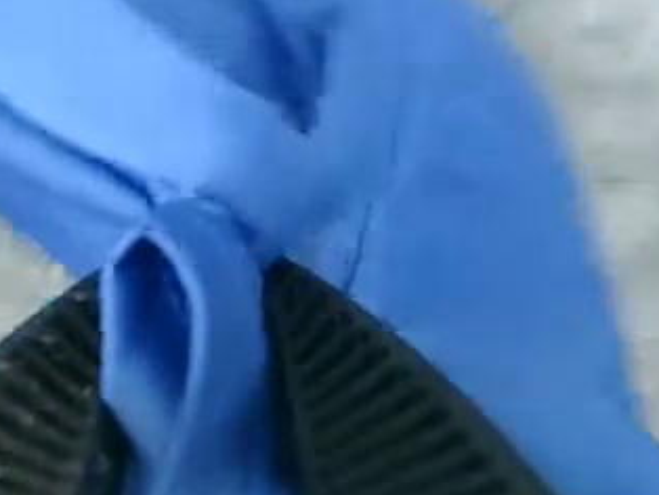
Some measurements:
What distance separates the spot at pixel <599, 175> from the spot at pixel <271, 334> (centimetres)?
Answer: around 10 cm
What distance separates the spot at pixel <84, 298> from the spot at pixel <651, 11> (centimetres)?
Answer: around 12 cm
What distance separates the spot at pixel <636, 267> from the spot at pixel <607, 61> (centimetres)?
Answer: around 5 cm
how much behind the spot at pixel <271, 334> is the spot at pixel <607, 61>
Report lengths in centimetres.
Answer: around 6 cm
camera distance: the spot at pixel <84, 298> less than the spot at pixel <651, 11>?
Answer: yep
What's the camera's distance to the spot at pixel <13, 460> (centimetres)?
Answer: around 9 cm
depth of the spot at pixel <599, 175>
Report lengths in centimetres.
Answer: around 20 cm
